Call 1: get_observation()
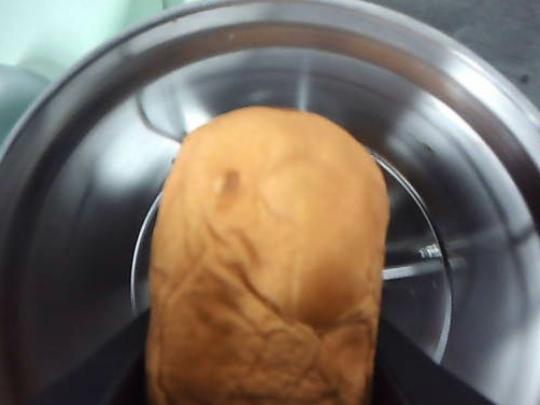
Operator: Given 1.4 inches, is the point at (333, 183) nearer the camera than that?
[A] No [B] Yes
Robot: A
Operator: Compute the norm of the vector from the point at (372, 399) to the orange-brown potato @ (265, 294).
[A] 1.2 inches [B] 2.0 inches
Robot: A
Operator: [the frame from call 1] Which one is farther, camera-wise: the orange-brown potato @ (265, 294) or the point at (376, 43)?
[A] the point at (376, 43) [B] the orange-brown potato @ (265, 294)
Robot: A
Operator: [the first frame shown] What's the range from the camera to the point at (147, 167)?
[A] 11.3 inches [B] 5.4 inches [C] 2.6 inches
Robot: B
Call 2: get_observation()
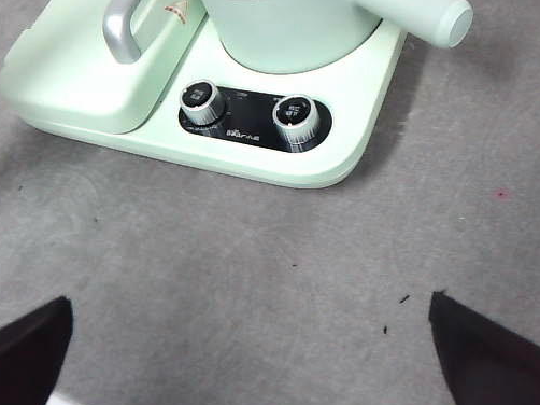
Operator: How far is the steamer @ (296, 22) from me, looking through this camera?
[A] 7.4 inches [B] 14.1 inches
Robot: B
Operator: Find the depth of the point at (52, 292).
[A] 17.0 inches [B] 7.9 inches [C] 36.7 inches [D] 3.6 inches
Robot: A
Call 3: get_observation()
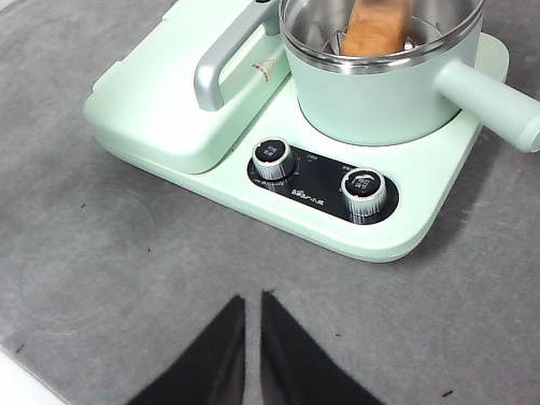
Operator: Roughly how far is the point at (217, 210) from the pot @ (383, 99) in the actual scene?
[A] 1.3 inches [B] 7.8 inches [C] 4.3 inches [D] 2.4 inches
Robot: B
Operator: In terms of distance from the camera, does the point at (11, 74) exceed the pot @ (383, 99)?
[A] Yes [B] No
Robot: A
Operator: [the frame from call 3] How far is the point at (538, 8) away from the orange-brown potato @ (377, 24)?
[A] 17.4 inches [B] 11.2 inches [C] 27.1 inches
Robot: B
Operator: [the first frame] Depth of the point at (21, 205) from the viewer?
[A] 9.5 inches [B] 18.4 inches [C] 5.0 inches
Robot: C
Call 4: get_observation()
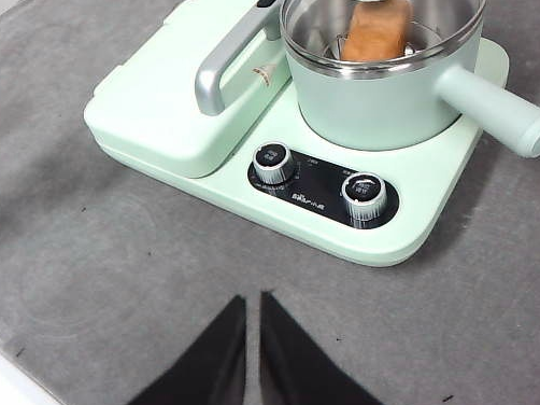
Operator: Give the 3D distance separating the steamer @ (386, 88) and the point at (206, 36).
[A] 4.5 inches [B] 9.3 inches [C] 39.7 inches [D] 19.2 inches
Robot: B
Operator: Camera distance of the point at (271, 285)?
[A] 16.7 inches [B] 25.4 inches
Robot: A
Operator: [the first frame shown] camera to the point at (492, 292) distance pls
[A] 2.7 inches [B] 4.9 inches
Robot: B
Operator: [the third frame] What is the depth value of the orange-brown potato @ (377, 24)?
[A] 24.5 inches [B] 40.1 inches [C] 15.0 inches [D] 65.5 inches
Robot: C
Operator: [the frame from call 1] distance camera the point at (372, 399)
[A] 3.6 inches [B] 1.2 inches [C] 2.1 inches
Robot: A
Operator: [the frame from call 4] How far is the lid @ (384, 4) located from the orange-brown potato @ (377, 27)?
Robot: 0.8 inches
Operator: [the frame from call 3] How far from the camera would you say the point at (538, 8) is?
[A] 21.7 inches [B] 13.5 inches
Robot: A
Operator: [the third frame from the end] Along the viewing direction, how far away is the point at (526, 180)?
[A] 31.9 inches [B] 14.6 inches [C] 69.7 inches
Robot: B
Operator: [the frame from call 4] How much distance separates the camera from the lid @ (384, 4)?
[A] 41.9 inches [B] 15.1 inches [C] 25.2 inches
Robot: B
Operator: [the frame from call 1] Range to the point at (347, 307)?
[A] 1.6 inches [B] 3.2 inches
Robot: B
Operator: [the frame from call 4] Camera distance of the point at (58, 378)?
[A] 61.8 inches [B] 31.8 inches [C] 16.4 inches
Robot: C
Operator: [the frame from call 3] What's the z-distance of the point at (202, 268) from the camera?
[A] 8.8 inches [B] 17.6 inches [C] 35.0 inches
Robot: B
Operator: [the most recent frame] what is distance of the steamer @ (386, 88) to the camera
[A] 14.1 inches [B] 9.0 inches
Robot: A
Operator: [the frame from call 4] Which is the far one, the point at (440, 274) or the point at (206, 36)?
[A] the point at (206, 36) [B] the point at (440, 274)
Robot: A
